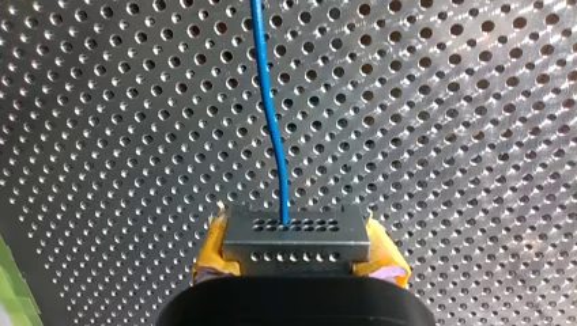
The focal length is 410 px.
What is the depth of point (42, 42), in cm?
30.9
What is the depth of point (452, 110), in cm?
30.9
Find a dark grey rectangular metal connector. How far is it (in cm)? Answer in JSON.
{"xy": [315, 246], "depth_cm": 11.9}
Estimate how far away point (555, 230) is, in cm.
34.5
